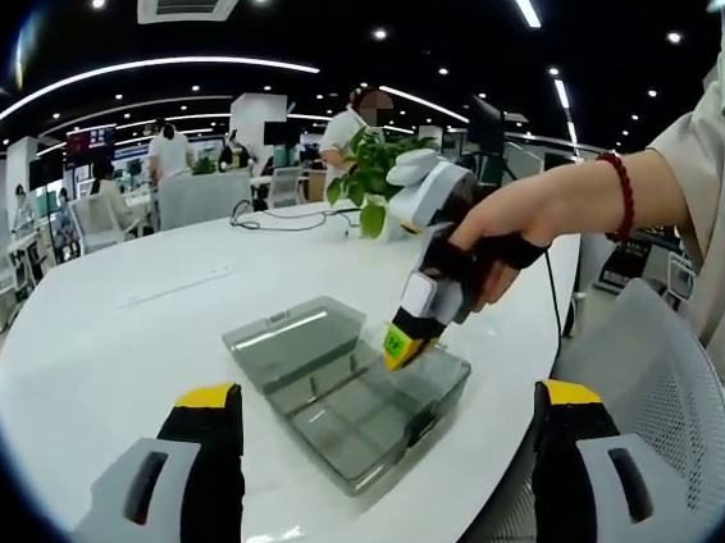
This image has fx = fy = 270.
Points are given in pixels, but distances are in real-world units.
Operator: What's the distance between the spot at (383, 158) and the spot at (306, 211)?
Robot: 21.1 inches.
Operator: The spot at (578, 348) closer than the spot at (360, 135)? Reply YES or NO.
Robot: YES.
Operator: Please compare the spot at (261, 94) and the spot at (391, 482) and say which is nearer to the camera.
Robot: The spot at (391, 482).
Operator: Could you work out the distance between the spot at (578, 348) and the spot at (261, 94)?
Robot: 244.5 inches.
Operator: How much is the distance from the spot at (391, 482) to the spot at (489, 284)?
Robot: 7.3 inches.
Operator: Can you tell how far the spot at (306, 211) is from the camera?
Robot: 44.2 inches.
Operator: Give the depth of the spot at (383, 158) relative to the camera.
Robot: 26.6 inches.
